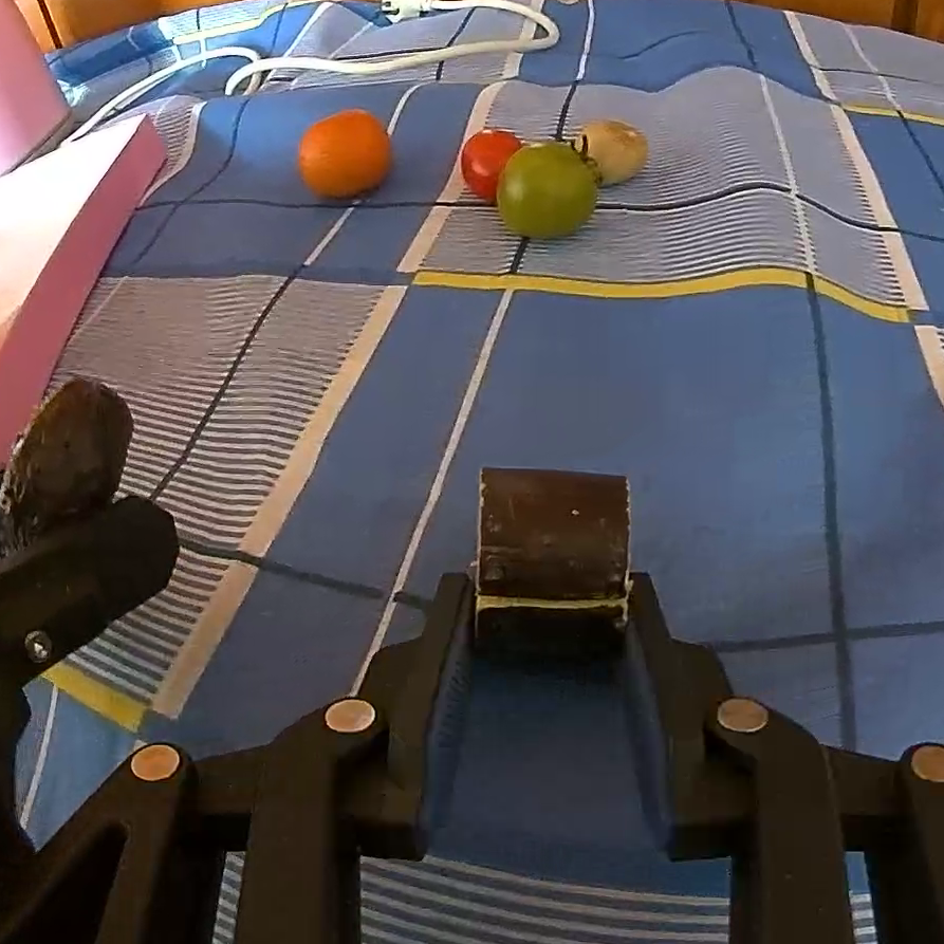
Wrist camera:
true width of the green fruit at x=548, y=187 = 1.3 in
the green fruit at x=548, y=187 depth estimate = 7.8 in
